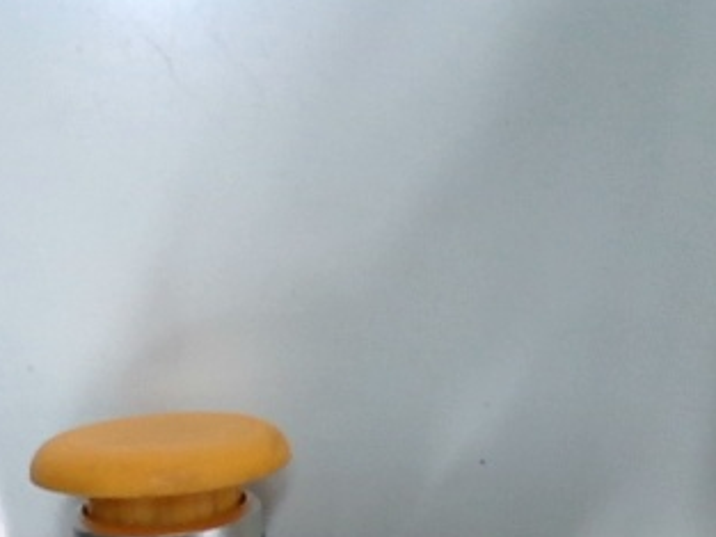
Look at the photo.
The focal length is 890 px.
Q: Depth estimate for the yellow button, please.
A: 130 millimeters
Q: longest dimension the yellow button
A: 38 millimeters
